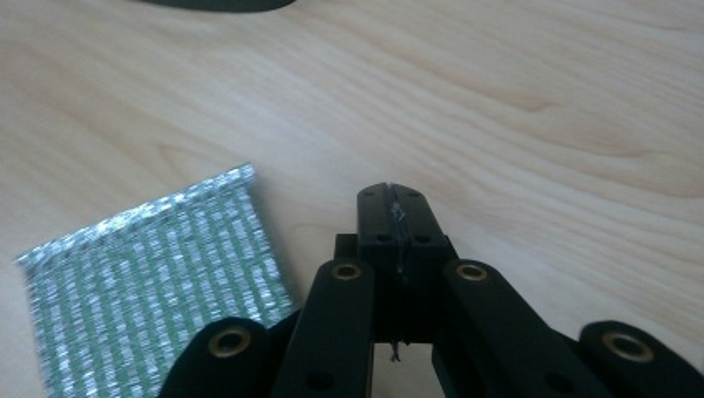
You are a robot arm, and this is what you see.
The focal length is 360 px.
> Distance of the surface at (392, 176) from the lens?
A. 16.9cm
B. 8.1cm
A
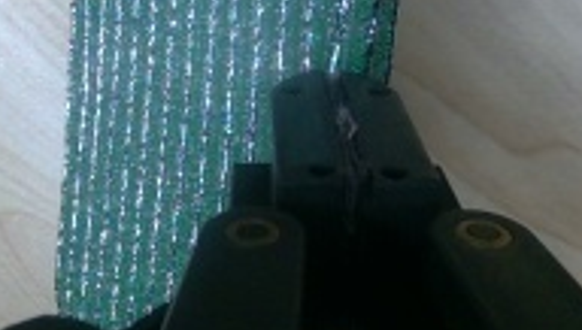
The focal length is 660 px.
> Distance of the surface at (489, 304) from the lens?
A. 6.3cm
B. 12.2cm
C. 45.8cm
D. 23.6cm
A
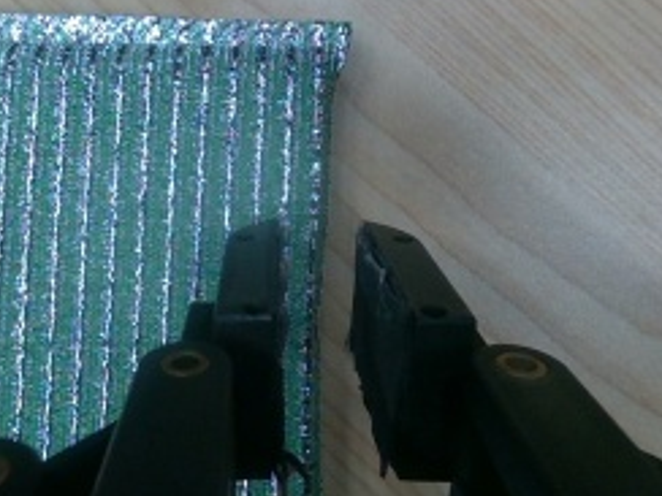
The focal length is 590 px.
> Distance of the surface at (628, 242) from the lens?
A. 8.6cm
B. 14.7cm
B
